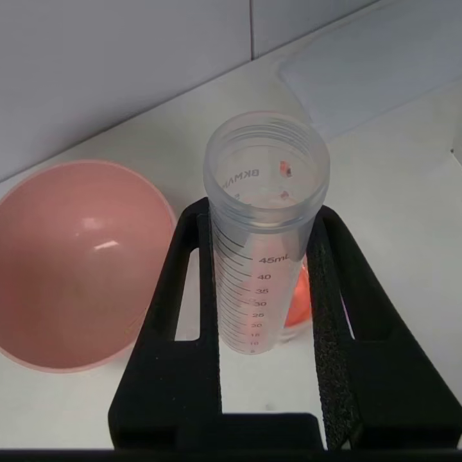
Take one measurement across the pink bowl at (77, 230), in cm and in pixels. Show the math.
Actual size ≈ 14.7 cm
Edge pixels: (30, 366), (100, 161)
Apparent size = √((100 - 30)² + (366 - 161)²) = 217 px
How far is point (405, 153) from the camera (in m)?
0.37
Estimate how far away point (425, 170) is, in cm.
36.1
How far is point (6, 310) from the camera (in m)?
0.30
